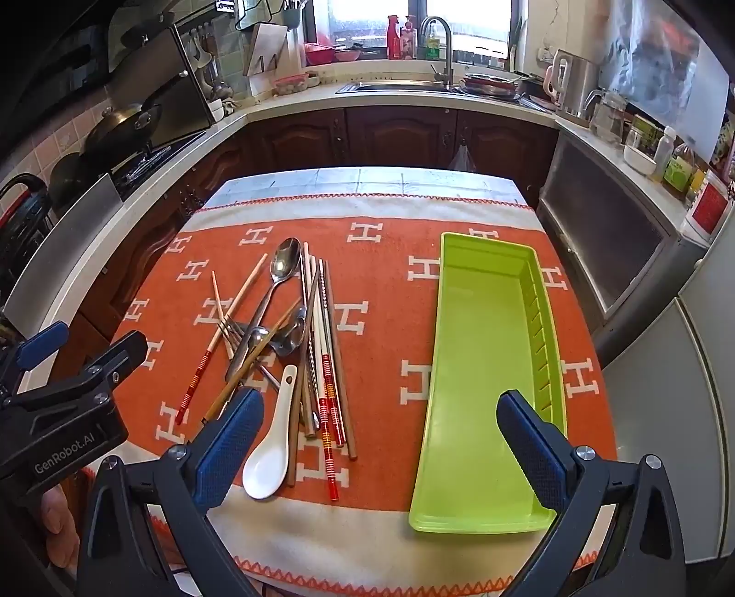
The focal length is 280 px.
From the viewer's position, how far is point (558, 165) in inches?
28.48

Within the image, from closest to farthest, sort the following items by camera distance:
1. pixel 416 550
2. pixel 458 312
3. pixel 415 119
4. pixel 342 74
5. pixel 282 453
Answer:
pixel 416 550 < pixel 282 453 < pixel 458 312 < pixel 415 119 < pixel 342 74

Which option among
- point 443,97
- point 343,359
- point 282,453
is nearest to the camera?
point 282,453

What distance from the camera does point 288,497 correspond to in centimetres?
18.9

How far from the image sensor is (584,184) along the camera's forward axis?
604 mm

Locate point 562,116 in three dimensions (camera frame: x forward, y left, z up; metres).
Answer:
(0.694, -0.687, 0.752)

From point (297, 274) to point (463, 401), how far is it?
242 mm

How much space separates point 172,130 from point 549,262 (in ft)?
3.889

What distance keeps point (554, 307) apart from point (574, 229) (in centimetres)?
60.3

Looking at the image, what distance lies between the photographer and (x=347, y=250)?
363 mm

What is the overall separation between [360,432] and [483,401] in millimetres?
113

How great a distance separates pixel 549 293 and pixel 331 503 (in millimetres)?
336

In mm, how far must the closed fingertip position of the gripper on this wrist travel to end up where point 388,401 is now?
120

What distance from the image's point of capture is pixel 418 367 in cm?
26.2

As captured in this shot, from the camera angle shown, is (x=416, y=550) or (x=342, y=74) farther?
(x=342, y=74)

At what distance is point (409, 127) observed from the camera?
769 mm

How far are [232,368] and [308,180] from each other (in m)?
0.409

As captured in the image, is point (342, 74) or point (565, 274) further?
point (342, 74)

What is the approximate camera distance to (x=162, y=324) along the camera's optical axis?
297 mm

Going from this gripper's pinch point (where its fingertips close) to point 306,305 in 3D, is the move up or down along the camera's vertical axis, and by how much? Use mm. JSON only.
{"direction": "up", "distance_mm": 47}

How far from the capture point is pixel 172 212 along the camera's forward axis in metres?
0.493

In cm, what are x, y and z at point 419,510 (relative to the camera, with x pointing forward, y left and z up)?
(18.1, -3.0, -15.4)

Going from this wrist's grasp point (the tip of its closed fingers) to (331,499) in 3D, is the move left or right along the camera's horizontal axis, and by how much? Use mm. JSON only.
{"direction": "left", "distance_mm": 40}

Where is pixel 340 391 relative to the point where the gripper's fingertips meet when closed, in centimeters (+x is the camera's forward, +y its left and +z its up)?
(11.4, 3.7, -3.2)

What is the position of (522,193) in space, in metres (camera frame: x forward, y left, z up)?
(0.921, -0.553, 0.475)

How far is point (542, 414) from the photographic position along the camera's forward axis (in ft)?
0.684

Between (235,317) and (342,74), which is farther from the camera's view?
(342,74)
